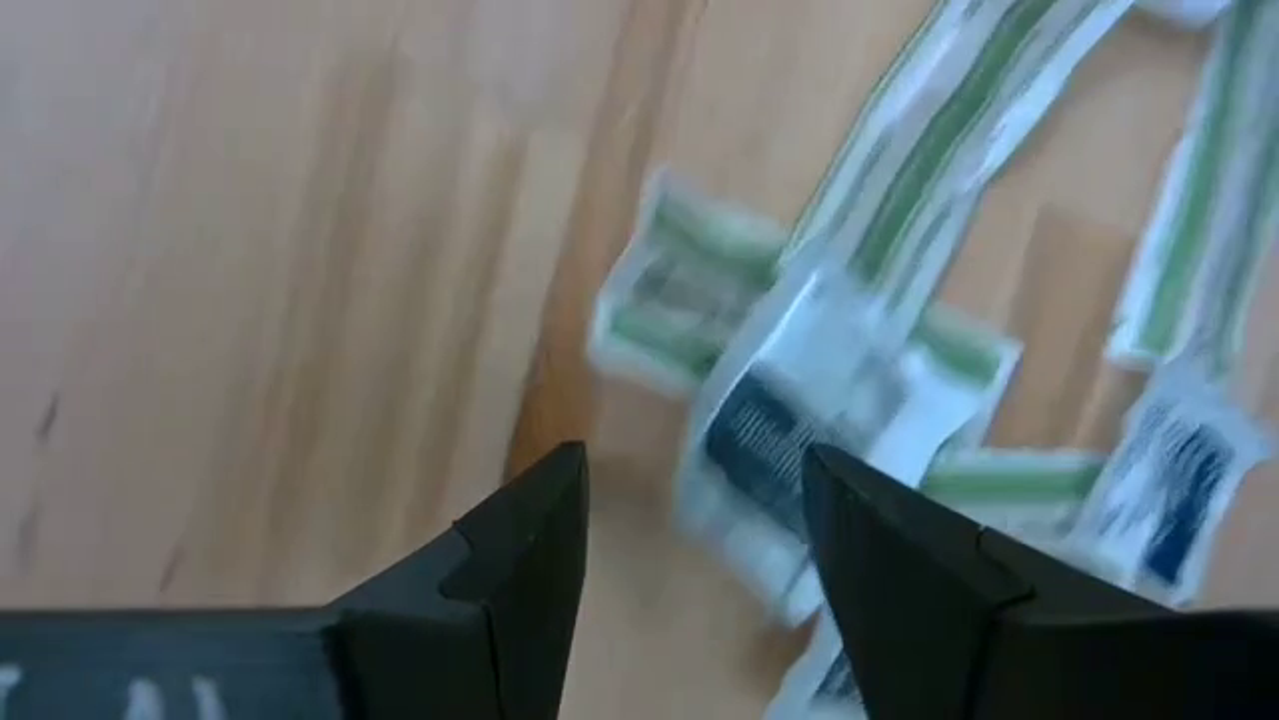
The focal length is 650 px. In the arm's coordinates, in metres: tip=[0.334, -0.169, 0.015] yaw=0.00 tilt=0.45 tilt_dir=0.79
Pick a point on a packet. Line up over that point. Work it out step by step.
Packet: pixel (770, 433)
Going straight down, the gripper lands at: (702, 478)
Offset right in the picture ≈ 0.012 m
Offset up in the picture ≈ 0.007 m
Picture right, in the arm's axes = (cos(yaw), sin(yaw)) = (cos(0.00), sin(0.00)) = (1.000, 0.000)
Picture up, in the arm's axes = (-sin(yaw), cos(yaw)) = (0.000, 1.000)
Move = offset right × picture right + offset up × picture up = 0.012 × (1.000, 0.000) + 0.007 × (0.000, 1.000) = (0.012, 0.007) m
New position = tip + move = (0.334, -0.169) + (0.012, 0.007) = (0.346, -0.162) m
Length of the move = √(0.012² + 0.007²) = 0.014 m
Lined up before the move (within 0.02 m)? 0.014 < 0.02, so yes
